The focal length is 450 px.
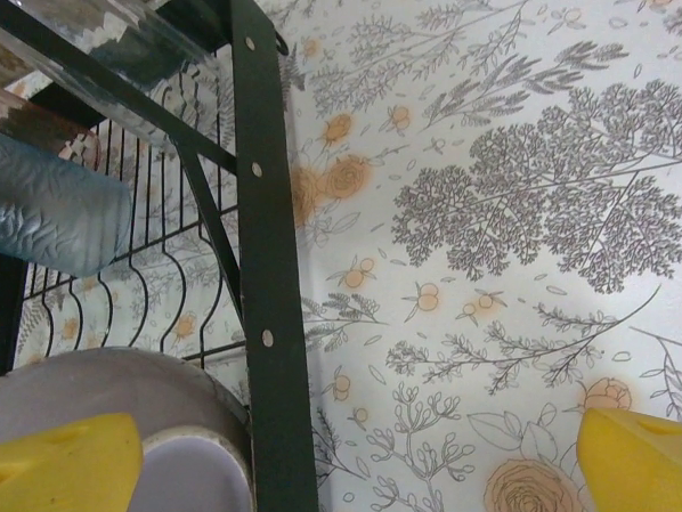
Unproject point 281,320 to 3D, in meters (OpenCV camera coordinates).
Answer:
(-0.030, 0.033, 0.226)

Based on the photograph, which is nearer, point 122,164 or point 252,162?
point 252,162

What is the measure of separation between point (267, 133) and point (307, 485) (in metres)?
0.193

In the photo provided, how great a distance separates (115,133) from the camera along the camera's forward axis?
43.7 centimetres

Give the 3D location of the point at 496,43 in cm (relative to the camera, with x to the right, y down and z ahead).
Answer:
(9.2, -12.5, 25.9)

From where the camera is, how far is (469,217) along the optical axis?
0.238 meters

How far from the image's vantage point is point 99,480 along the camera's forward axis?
81 millimetres

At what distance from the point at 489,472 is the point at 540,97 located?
0.631 ft

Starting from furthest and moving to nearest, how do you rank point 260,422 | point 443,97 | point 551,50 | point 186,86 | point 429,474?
point 186,86, point 443,97, point 551,50, point 429,474, point 260,422

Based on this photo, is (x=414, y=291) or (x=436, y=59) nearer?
(x=414, y=291)

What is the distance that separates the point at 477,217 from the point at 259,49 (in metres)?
0.174

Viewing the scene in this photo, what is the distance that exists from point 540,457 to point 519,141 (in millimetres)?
157

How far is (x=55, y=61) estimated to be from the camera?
7.52 inches

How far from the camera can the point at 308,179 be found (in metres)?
0.301

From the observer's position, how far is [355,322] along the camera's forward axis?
0.254 metres

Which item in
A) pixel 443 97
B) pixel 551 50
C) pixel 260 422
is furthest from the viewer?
pixel 443 97

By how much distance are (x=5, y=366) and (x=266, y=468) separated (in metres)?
0.363

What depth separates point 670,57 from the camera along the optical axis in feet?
0.689

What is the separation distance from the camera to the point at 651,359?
182 millimetres

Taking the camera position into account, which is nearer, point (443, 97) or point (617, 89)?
point (617, 89)

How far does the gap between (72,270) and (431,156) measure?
28.2 cm

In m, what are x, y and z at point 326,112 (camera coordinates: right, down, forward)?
(-0.010, -0.100, 0.310)

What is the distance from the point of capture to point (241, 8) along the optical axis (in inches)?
10.93
